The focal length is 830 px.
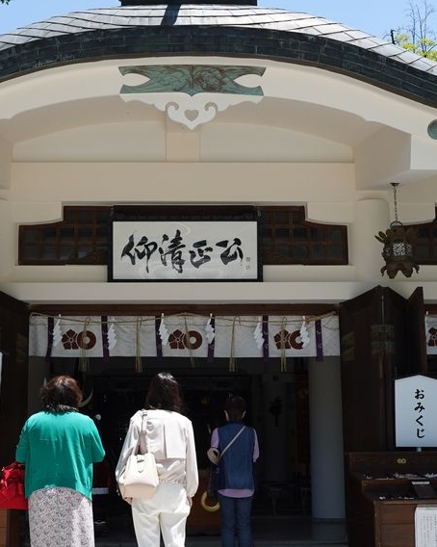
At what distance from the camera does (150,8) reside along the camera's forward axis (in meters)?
9.01

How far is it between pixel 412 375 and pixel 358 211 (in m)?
2.00

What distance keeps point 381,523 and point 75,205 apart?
481 centimetres

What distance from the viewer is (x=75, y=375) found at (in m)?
15.2

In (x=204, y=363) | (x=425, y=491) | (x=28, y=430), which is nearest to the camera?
(x=28, y=430)

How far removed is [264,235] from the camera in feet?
31.1

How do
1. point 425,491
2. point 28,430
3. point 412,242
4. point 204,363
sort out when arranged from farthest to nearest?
point 204,363 > point 412,242 > point 425,491 > point 28,430

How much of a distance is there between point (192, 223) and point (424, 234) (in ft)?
8.87

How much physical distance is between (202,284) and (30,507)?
395 cm

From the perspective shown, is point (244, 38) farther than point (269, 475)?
No

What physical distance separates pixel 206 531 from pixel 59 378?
210 inches

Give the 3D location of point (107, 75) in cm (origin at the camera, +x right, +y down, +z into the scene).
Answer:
(-104, -184, 786)

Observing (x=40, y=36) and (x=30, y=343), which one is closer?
(x=40, y=36)

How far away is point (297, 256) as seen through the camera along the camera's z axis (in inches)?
374

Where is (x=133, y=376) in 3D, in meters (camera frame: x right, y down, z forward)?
(-1.73, 2.08, 16.65)

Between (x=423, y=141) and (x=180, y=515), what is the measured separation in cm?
450

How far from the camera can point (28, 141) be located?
9.37m

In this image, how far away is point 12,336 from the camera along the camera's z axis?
8825mm

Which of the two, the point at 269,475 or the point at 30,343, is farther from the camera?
the point at 269,475

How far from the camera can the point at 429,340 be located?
9.67 m

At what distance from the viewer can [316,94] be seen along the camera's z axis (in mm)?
8118

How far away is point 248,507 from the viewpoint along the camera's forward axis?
7833 mm

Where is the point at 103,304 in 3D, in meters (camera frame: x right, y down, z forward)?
(-1.30, 0.35, 9.32)
